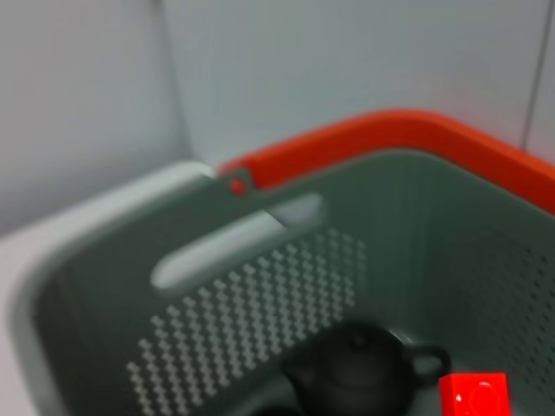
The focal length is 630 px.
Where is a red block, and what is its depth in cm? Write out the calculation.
Location: (470, 394)
Endpoints: (439, 394), (507, 394)
Apparent size = 507 - 439 = 68 px
Physical size: about 2.1 cm
Distance = focal length * physical size / apparent size = 630 * 2.1 / 68 = 19.5 cm
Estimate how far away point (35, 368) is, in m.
0.242
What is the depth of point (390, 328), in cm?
47.0
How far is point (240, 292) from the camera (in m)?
0.392
